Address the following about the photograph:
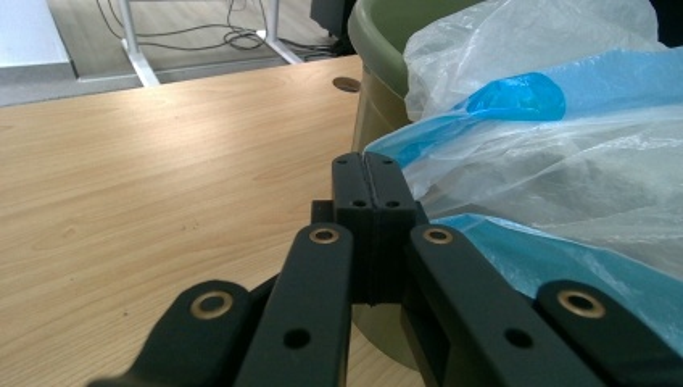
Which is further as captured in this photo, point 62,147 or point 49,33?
point 49,33

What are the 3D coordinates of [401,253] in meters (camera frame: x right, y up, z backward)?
(0.015, -0.015, -0.089)

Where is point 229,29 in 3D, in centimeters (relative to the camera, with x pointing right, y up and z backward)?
(-68.7, 100.4, -213.4)

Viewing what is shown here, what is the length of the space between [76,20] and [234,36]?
796mm

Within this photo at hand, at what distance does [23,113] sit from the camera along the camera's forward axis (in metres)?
0.360

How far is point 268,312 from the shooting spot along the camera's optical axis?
56 millimetres

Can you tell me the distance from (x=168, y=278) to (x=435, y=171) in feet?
0.737

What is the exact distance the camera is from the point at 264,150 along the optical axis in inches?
15.20

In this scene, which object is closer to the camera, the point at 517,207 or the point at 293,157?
the point at 517,207

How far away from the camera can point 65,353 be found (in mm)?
213

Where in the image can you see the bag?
[556, 152]

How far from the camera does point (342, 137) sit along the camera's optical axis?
0.432 m

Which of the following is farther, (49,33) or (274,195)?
(49,33)

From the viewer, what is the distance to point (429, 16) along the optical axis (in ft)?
0.752

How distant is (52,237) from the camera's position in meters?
0.265

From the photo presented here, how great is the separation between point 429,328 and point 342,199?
37 millimetres

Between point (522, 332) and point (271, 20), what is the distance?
2.223 m

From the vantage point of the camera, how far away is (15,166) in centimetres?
30.8

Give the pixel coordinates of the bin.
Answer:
(379, 97)
